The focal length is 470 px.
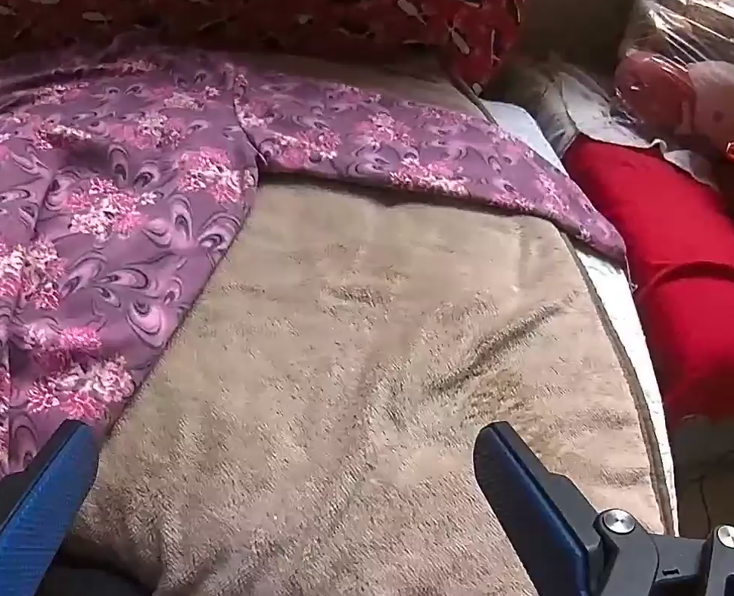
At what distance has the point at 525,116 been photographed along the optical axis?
22.32 inches

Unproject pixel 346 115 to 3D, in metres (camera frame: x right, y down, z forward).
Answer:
(-0.015, -0.170, 0.414)

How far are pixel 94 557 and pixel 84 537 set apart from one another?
0.55 inches

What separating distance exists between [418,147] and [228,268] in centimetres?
21.3

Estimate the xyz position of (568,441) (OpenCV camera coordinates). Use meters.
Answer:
(0.121, 0.083, 0.248)

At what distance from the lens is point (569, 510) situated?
78 millimetres

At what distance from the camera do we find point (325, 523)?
0.660 ft

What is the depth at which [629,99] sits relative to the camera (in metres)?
0.658

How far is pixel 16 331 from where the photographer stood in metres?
0.189

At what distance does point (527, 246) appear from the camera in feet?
1.131

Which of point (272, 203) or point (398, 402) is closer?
point (398, 402)

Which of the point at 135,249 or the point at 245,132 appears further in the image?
the point at 245,132

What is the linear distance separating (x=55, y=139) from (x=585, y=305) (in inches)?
16.39

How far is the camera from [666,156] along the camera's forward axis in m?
0.631

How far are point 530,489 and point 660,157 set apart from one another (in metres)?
0.761

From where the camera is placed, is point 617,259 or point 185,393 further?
point 617,259

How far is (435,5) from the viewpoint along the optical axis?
52.6cm
